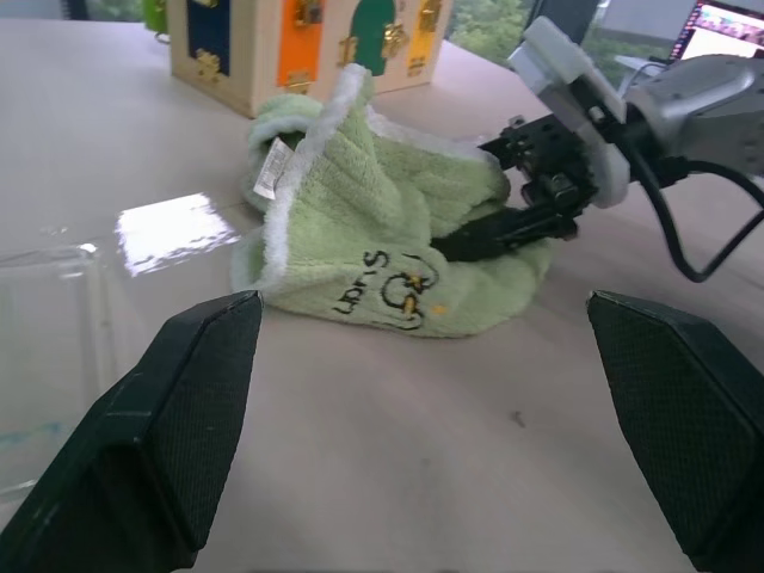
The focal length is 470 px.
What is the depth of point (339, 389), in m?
0.20
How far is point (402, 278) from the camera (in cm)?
23.6
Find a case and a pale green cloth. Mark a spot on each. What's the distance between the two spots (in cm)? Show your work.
Case: pixel (245, 50), depth ≈ 36.6 cm
Pale green cloth: pixel (370, 188), depth ≈ 23.2 cm
Offset in the image plane ≈ 17.1 cm
Depth offset = 36.6 - 23.2 = 13.4 cm
Total distance = sqrt(offset in the image plane^2 + depth offset^2) = sqrt(17.1^2 + 13.4^2) = 21.7 cm
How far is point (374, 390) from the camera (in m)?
0.20
